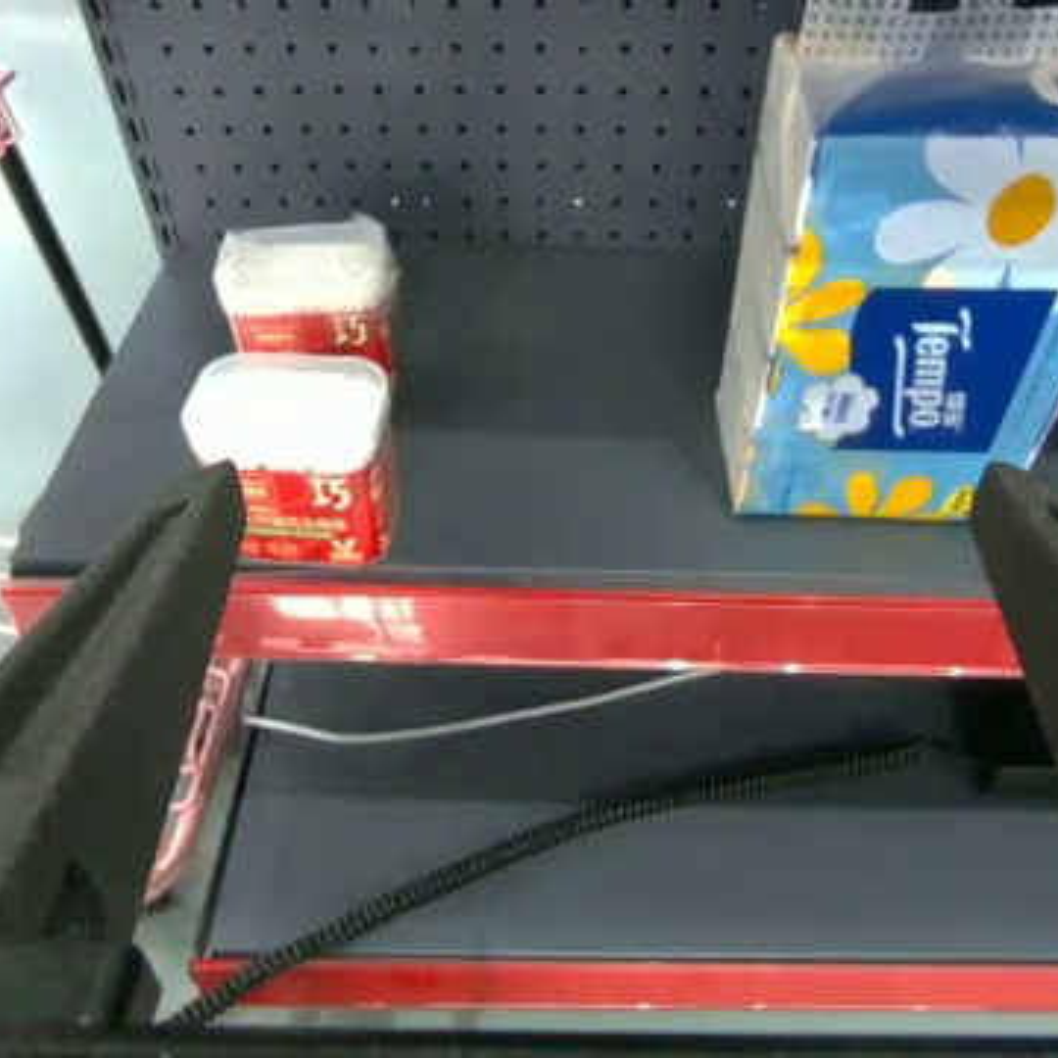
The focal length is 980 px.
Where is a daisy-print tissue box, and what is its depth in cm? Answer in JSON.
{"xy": [965, 177], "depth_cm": 36.7}
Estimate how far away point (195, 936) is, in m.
0.781
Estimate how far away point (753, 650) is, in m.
0.486
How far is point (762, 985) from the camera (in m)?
0.759
